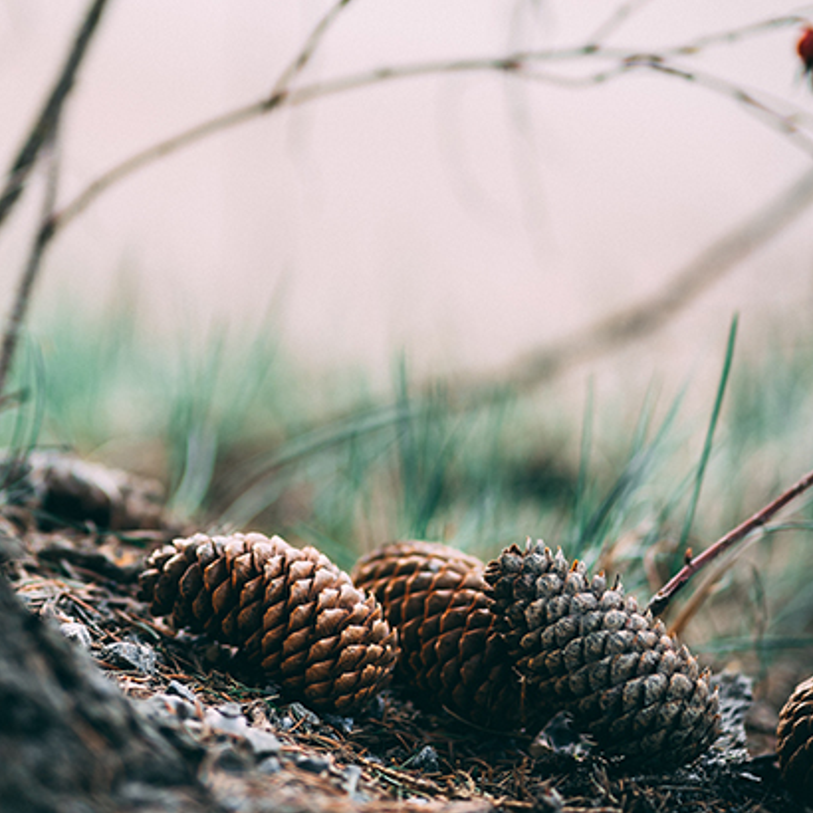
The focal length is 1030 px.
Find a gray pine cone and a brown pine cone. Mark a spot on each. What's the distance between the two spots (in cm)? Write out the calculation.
Gray pine cone: pixel (599, 661), depth ≈ 30.3 cm
Brown pine cone: pixel (276, 613), depth ≈ 31.8 cm
Difference in the image plane ≈ 9.7 cm
Depth difference = 31.8 - 30.3 = 1.5 cm
Total distance = √(difference in the image plane² + depth difference²) = √(9.7² + 1.5²) = 9.8 cm
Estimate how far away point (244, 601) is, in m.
0.320
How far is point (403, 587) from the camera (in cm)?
35.1
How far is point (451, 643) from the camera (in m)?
0.331
